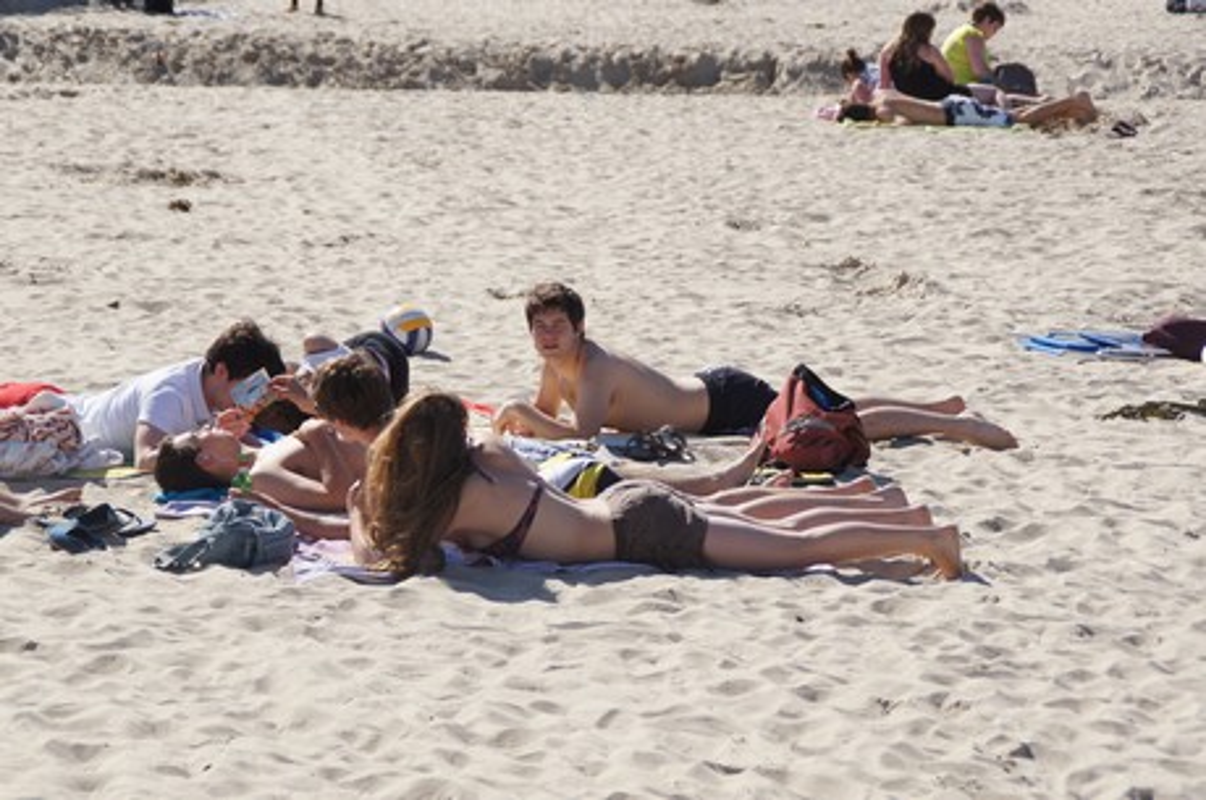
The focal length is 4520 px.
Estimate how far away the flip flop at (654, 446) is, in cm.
1536.5
